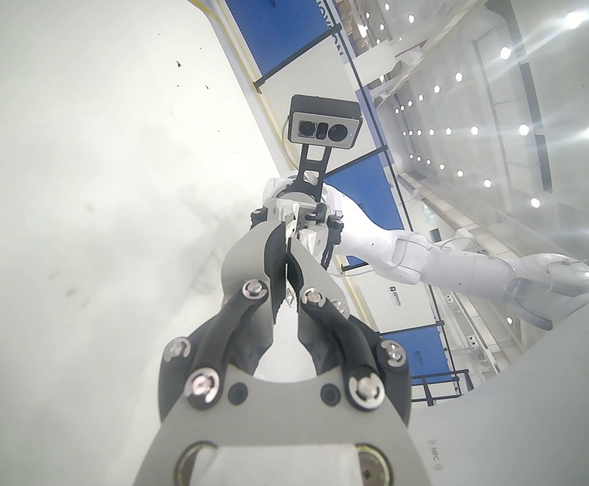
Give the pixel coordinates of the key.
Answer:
[289, 297]

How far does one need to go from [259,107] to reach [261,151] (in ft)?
9.05

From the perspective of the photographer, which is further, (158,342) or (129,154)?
(129,154)

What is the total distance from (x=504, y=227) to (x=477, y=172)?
1558 mm

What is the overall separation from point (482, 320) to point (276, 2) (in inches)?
293.28

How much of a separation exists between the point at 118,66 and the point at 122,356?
0.34 metres

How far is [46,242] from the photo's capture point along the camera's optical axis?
152 mm

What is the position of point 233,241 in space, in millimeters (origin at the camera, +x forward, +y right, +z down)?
(375, -89, -2)

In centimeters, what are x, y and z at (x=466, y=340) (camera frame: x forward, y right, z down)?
(513.4, 442.7, 239.1)

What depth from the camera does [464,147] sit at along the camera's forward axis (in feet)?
18.44

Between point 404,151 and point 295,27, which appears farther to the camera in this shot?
point 404,151

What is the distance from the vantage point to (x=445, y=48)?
5119mm

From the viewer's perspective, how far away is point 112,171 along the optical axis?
216 mm

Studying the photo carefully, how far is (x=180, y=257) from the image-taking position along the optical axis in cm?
26.3

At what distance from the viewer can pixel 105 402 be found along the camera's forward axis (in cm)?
15.2

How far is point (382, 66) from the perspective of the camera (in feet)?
20.77

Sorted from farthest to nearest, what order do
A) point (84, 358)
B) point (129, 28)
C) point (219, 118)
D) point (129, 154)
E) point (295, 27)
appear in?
point (295, 27) → point (219, 118) → point (129, 28) → point (129, 154) → point (84, 358)

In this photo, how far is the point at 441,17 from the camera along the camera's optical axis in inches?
178.17
